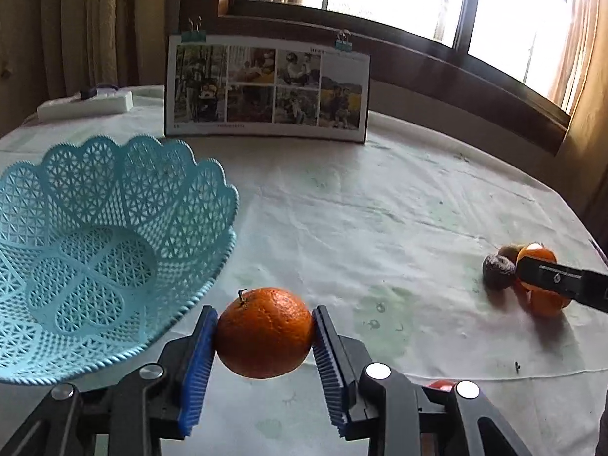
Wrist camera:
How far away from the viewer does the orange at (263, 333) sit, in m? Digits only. 0.099
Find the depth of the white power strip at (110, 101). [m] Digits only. 0.432
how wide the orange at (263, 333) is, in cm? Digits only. 3.5
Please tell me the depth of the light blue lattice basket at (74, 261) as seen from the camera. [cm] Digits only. 19.4
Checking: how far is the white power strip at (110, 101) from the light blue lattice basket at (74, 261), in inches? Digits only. 14.4
